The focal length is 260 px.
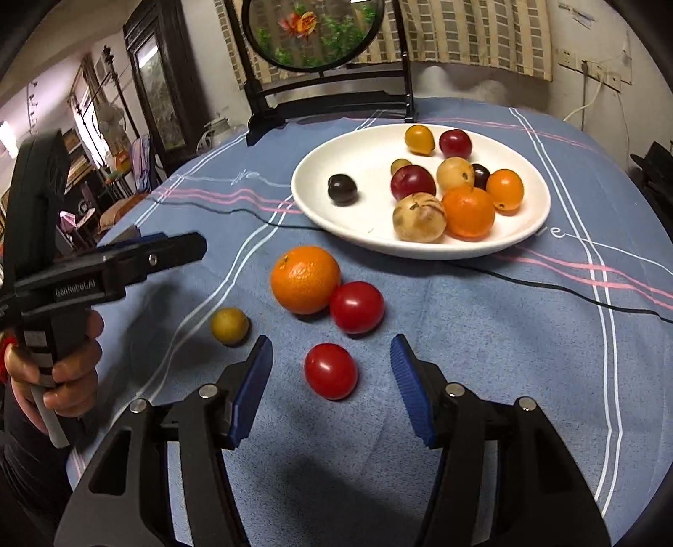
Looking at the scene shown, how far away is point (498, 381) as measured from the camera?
0.11 meters

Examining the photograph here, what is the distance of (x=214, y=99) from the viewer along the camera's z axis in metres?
1.22

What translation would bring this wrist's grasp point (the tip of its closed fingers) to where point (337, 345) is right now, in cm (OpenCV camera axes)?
(0.1, 0.0, 0.1)

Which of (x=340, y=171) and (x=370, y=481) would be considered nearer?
(x=370, y=481)

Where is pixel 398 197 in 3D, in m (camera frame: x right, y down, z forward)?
(0.054, -0.063, 0.202)

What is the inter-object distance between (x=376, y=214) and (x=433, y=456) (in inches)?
7.37

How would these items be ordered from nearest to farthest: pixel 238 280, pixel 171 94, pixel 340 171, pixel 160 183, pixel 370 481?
pixel 370 481 < pixel 238 280 < pixel 340 171 < pixel 171 94 < pixel 160 183

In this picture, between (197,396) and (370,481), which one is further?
(370,481)

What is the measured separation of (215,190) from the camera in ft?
1.14

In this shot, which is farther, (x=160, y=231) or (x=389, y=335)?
(x=160, y=231)

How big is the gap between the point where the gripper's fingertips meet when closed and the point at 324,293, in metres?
0.04

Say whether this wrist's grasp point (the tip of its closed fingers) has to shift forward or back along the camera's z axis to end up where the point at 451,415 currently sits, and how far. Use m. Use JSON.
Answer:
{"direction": "back", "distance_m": 0.066}

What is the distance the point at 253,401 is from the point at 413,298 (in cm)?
11.6

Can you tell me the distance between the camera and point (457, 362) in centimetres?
12.6

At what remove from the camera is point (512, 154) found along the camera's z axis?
0.716 ft

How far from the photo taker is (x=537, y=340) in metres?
0.12

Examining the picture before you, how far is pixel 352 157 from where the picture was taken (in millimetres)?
295

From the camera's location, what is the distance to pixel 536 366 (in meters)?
0.11

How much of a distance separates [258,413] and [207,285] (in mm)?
128

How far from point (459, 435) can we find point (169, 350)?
201 mm

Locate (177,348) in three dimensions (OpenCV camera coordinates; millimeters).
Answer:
(-122, 58, 169)

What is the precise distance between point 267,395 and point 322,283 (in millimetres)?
75

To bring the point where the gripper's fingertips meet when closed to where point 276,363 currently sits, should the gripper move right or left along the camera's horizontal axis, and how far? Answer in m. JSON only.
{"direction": "left", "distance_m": 0.037}

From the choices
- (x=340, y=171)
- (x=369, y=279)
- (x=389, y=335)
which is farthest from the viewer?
(x=340, y=171)

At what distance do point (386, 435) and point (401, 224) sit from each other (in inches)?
5.27

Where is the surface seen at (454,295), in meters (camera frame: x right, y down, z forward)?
(0.076, 0.013, 0.151)

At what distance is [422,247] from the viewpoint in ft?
0.47
